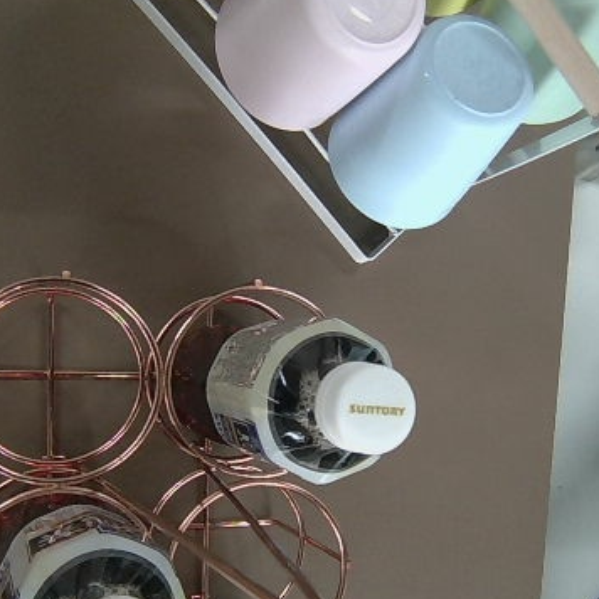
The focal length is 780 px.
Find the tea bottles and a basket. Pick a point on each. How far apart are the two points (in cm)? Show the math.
Tea bottles: at (320, 404), depth ≈ 26.6 cm
Basket: at (53, 376), depth ≈ 43.5 cm
Offset in the image plane ≈ 14.2 cm
Depth offset = 43.5 - 26.6 = 16.9 cm
Distance = √(offset in the image plane² + depth offset²) = √(14.2² + 16.9²) = 22.1 cm
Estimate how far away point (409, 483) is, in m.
0.507
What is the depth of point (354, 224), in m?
0.485
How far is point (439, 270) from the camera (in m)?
0.510
